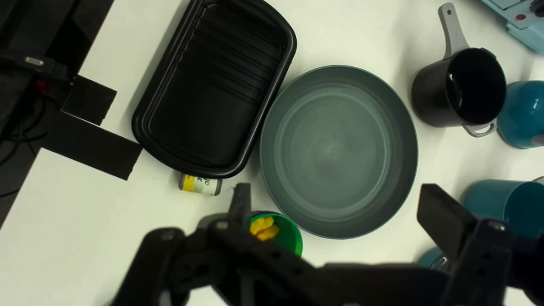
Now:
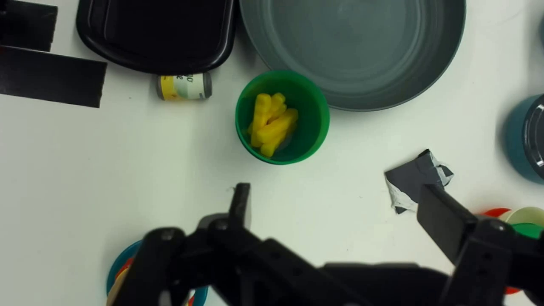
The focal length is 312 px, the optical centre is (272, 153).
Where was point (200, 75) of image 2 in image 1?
[215, 181]
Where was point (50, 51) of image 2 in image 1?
[100, 125]
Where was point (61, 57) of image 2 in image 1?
[108, 132]
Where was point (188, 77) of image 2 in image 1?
[206, 181]
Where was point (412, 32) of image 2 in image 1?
[374, 181]
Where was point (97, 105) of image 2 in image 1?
[125, 178]
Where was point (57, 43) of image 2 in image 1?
[107, 120]
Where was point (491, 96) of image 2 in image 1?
[415, 238]
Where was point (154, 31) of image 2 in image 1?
[188, 132]
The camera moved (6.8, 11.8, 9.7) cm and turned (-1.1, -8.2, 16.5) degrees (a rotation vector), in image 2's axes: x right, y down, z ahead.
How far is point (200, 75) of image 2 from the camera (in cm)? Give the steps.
Same point in image 1: (215, 181)
Lens distortion: small
Without the rotation = (215, 181) rotated by (1.1, 8.2, -16.5) degrees = (269, 183)
Disparity in y = 183 - 75 = 108 px
Pixels from centre = 183 - 153 = 30 px
Depth = (focal length · move down - pixels from centre · move ahead) / disparity = (312 · 11.8 - 30 · 9.7) / 108 = (3681.6 - 291) / 108 = 3390.6 / 108 = 31.4 cm
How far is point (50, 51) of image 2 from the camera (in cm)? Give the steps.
Same point in image 1: (100, 125)
Lens distortion: small
Without the rotation = (100, 125) rotated by (1.1, 8.2, -16.5) degrees = (152, 162)
Disparity in y = 162 - 51 = 111 px
Pixels from centre = 162 - 153 = 9 px
Depth = (focal length · move down - pixels from centre · move ahead) / disparity = (312 · 11.8 - 9 · 9.7) / 111 = (3681.6 - 87.3) / 111 = 3594.3 / 111 = 32.4 cm
